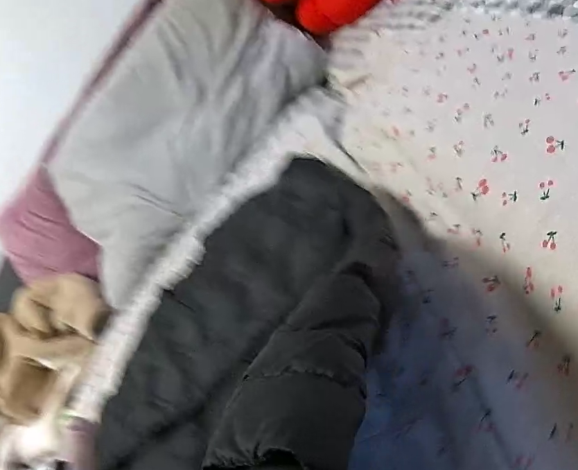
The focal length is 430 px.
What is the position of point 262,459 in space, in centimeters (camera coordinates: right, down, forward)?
(-0.5, 5.0, 8.7)

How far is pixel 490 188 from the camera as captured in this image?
0.948 ft

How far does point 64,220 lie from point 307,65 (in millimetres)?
801

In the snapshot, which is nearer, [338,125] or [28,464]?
[338,125]

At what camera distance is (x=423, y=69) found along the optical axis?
0.453 metres

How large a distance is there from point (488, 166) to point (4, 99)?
139.3cm

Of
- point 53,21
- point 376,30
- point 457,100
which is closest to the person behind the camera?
point 457,100

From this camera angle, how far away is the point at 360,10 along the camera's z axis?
0.797 meters

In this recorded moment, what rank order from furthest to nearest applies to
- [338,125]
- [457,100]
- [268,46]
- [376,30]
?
[268,46] → [376,30] → [338,125] → [457,100]

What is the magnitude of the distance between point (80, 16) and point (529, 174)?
127.4 cm

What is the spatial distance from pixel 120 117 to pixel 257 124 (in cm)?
36.4

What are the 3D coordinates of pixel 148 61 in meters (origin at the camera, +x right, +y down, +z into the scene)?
(-0.318, -0.441, 0.953)

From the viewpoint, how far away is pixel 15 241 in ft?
3.874

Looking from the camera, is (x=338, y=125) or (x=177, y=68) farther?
(x=177, y=68)

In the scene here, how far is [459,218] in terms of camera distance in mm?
306

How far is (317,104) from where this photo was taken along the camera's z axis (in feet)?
2.556

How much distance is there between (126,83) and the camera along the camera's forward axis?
0.966m

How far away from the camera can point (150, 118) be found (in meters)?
0.961

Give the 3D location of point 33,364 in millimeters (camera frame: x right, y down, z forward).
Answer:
(-783, 363, 1106)

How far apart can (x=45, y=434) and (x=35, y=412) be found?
169 millimetres

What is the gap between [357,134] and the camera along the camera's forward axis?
0.526m

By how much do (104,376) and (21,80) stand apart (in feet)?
3.255

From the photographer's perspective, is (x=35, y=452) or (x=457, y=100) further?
(x=35, y=452)
